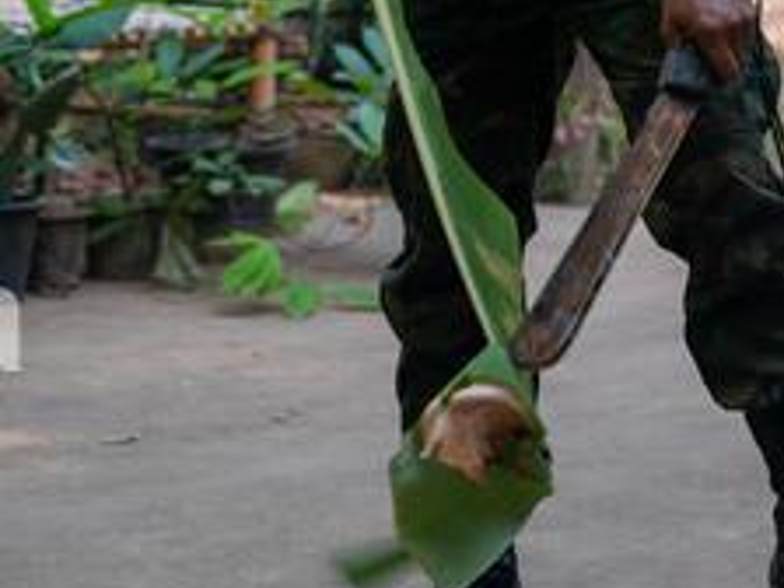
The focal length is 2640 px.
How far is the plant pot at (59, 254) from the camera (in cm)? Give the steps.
Endpoints: (67, 202), (54, 296)
Real size: about 20.7 cm
Size in pixels = sqrt((67 - 54)^2 + (296 - 202)^2) = 95 px
Depth = focal length * real size / size in pixels = 2640 * 20.7 / 95 = 575.2 cm
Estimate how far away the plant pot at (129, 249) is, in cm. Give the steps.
Endpoints: (127, 211), (126, 283)
Real size: about 16.2 cm
Size in pixels = sqrt((127 - 126)^2 + (283 - 211)^2) = 72 px
Depth = focal length * real size / size in pixels = 2640 * 16.2 / 72 = 594.0 cm
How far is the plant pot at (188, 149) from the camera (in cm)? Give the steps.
Endpoints: (141, 150), (234, 151)
Real size: about 21.4 cm
Size in pixels = sqrt((234 - 141)^2 + (151 - 150)^2) = 93 px
Depth = focal length * real size / size in pixels = 2640 * 21.4 / 93 = 607.5 cm
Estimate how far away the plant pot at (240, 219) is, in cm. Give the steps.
Endpoints: (194, 221), (273, 209)
Real size: about 18.5 cm
Size in pixels = sqrt((273 - 194)^2 + (221 - 209)^2) = 80 px
Depth = focal length * real size / size in pixels = 2640 * 18.5 / 80 = 610.5 cm
